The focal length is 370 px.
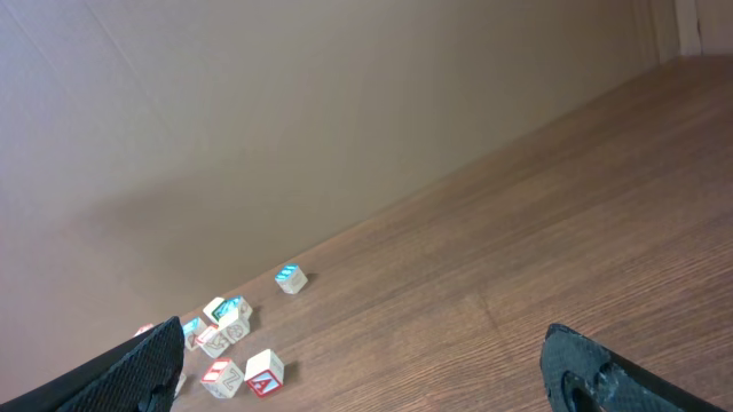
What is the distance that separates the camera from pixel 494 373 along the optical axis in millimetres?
283

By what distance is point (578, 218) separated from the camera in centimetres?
38.4

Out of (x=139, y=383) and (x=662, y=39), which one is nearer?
(x=139, y=383)

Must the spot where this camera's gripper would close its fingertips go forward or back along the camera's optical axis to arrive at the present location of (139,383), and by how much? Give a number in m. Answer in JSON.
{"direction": "back", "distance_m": 0.018}

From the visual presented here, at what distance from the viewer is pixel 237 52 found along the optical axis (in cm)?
53.3

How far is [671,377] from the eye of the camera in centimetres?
22.5

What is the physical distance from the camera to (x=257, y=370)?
37.9 cm

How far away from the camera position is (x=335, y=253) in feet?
1.93

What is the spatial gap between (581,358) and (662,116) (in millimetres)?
531

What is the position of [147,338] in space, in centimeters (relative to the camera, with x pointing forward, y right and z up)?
(8.0, -4.7, -2.9)

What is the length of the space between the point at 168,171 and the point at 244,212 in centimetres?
13.3

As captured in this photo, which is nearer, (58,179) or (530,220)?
(530,220)

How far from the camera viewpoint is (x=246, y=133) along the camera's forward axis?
0.57 m

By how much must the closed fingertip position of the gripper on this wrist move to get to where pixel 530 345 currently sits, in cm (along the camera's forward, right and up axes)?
(19.3, 13.1, -7.4)

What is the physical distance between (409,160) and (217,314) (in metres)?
0.38

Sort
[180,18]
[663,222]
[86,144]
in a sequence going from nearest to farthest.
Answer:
1. [663,222]
2. [180,18]
3. [86,144]

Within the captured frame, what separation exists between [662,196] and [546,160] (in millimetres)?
172

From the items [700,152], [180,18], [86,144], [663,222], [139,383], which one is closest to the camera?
[139,383]

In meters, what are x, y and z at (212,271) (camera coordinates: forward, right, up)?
(0.661, -0.268, -0.119)

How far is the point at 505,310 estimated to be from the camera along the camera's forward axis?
0.33m

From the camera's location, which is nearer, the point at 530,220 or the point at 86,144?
the point at 530,220

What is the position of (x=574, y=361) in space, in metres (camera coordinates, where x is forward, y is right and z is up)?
(0.081, 0.046, -0.034)

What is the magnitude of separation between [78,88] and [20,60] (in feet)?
0.25

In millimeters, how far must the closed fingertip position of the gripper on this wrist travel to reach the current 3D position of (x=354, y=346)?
312

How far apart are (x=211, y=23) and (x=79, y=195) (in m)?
0.35

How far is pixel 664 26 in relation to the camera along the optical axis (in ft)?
1.88

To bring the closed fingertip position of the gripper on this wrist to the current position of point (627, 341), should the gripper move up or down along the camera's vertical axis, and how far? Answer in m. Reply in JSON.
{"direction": "down", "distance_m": 0.060}
